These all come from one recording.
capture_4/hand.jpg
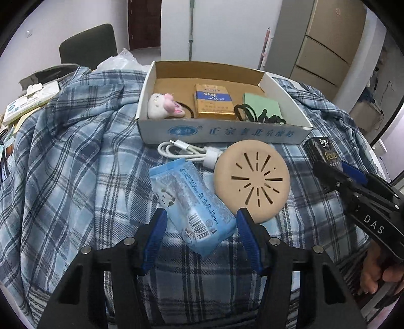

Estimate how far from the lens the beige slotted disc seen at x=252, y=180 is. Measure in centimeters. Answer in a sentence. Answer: Relative to the camera, the beige slotted disc seen at x=252, y=180 sits at a depth of 14.0 cm.
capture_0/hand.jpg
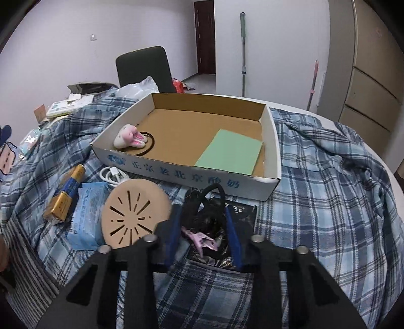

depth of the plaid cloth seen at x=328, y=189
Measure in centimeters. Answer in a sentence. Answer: The depth of the plaid cloth seen at x=328, y=189 is 16.1 cm.
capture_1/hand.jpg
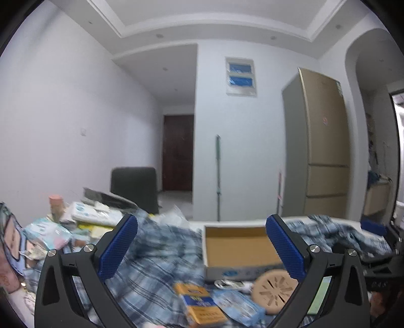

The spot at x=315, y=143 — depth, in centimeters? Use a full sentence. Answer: The distance from the camera to the spot at x=315, y=143 comes out to 94.4 cm.
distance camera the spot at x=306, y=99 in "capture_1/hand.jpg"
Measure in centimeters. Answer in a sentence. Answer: The camera sees the spot at x=306, y=99 in "capture_1/hand.jpg" at a depth of 92.5 cm.
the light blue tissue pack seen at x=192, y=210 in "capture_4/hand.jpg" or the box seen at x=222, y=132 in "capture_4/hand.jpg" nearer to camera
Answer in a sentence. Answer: Weighing the light blue tissue pack seen at x=192, y=210 in "capture_4/hand.jpg" against the box seen at x=222, y=132 in "capture_4/hand.jpg" for camera distance, the nearer is the light blue tissue pack.
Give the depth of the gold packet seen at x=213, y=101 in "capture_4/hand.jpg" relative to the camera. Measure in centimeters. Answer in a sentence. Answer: The depth of the gold packet seen at x=213, y=101 in "capture_4/hand.jpg" is 20.4 cm.
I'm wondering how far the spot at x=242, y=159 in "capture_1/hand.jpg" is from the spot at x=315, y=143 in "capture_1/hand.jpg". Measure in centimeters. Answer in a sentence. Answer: The 3D distance between the spot at x=315, y=143 in "capture_1/hand.jpg" and the spot at x=242, y=159 in "capture_1/hand.jpg" comes to 73.5 cm.
